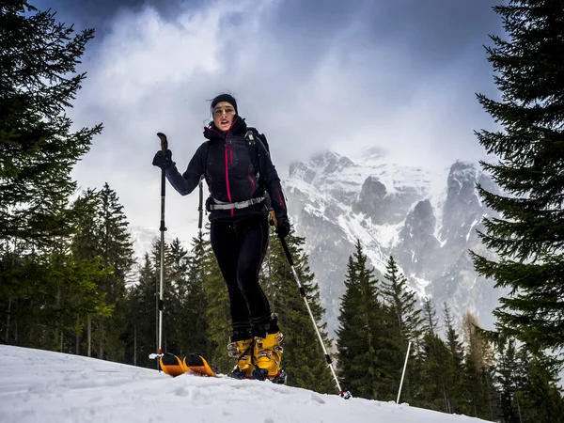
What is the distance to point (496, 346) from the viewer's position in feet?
32.8

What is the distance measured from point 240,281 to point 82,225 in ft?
87.9

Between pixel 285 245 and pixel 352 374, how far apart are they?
27.7 metres

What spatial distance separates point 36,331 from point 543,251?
86.3 feet

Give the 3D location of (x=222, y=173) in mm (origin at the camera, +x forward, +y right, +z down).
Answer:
(4738, -760, -485)

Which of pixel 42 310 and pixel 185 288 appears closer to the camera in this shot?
pixel 42 310

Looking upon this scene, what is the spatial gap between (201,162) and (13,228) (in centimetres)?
761

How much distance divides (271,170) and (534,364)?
942 cm

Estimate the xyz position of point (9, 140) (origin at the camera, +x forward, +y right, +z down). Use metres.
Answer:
(8.46, -6.19, -1.61)

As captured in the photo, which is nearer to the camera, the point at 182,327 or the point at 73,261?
the point at 73,261

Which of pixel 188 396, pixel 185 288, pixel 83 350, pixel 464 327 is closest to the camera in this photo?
pixel 188 396

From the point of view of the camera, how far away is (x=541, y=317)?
9.41 metres

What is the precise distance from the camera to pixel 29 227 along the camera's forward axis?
9.88 meters

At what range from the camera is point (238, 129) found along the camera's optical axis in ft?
16.4

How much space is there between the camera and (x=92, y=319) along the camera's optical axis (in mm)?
28516

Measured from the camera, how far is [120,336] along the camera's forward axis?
3934cm

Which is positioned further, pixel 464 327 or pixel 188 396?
pixel 464 327

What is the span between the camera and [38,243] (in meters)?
10.3

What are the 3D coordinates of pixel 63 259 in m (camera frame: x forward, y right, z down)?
(10.21, -6.00, 1.33)

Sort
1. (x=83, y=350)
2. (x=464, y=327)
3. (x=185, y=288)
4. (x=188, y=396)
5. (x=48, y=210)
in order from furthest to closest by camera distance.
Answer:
(x=464, y=327), (x=185, y=288), (x=83, y=350), (x=48, y=210), (x=188, y=396)

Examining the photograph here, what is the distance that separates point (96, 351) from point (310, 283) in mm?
17863

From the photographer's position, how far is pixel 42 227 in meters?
9.91

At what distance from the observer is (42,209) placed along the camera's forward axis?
1013 cm
